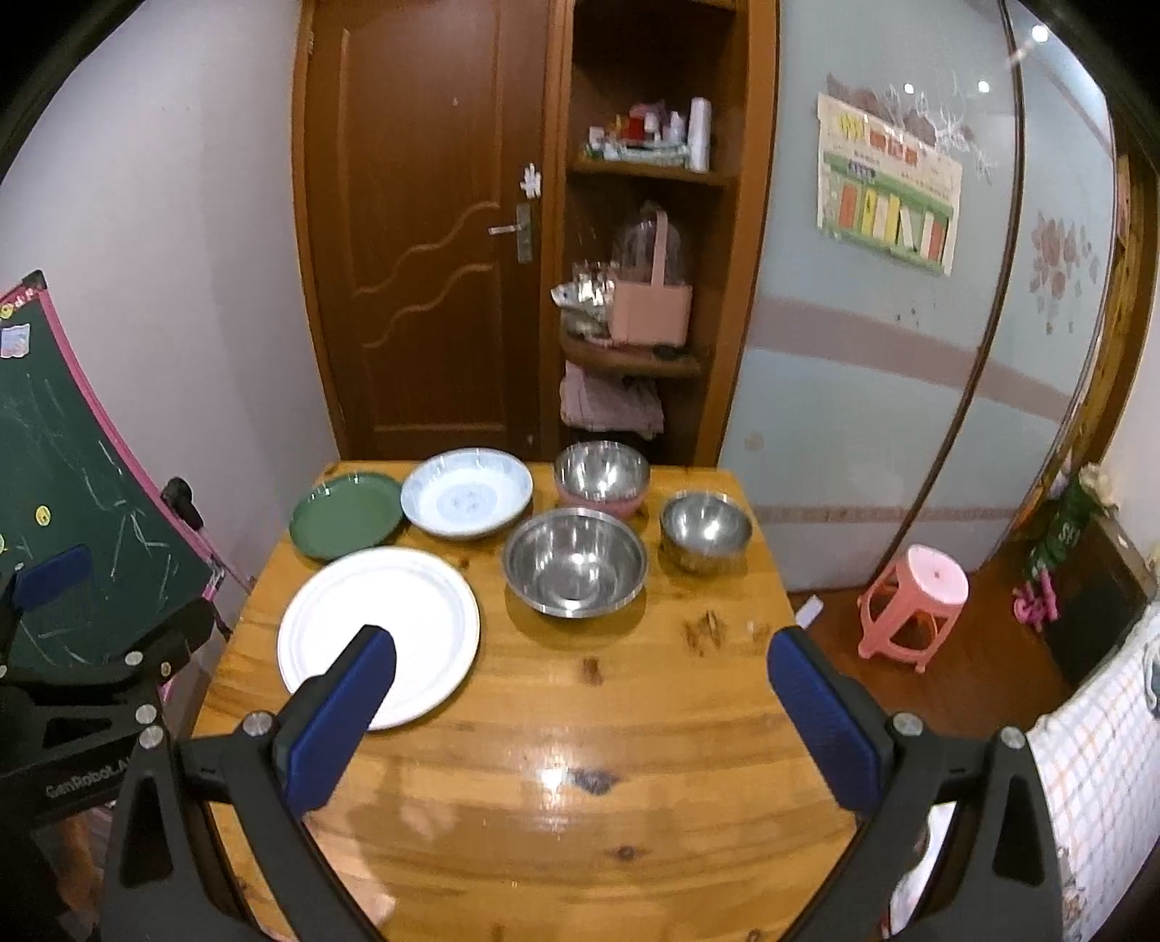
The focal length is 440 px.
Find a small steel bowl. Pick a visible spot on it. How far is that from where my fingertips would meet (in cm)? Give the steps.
Where the fingertips would meet: at (585, 620), depth: about 12.9 cm
Small steel bowl: at (573, 561), depth: about 49.8 cm
Forward = object depth - fingertip depth = 49.8 - 12.9 = 36.9 cm
Right of the fingertips: about -1.0 cm
Down from the fingertips: about 3.4 cm
Total distance = sqrt(forward^2 + right^2 + down^2) = sqrt(36.9^2 + (-1.0)^2 + 3.4^2) = 37.1 cm
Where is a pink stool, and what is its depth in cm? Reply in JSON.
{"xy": [928, 587], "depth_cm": 93.6}
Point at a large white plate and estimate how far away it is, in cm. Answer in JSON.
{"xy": [408, 593], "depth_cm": 45.9}
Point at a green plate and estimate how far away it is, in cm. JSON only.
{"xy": [352, 511], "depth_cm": 55.4}
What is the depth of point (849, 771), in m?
0.065
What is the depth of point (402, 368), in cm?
146.2
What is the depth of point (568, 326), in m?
1.060
